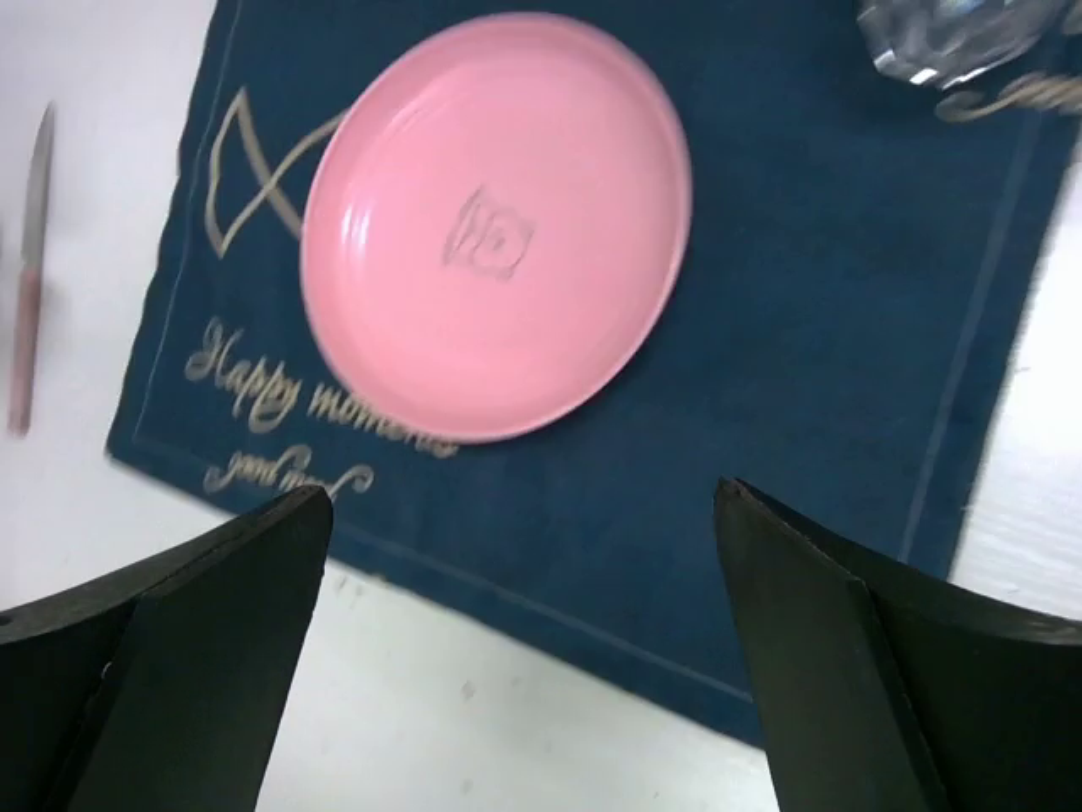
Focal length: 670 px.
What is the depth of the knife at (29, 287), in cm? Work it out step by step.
Real span ≈ 23.0 cm
Opposite edges: (18, 435), (44, 111)
Span in pixels = √((44 − 18)² + (435 − 111)²) = 325 px
Distance = focal length × real span ÷ span in pixels = 670 × 23.0 ÷ 325 = 47.4 cm
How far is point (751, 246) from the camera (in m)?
0.289
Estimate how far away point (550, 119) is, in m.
0.321
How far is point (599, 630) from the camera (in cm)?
30.3
